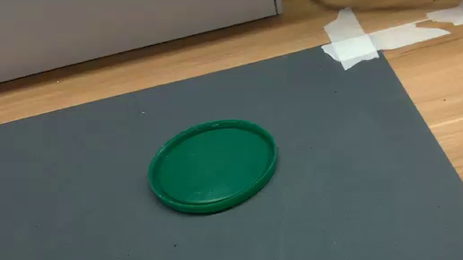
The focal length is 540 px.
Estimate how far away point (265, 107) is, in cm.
41.0
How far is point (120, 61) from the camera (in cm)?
50.0
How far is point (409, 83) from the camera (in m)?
0.403
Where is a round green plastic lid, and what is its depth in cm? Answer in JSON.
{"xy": [208, 169], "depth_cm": 36.5}
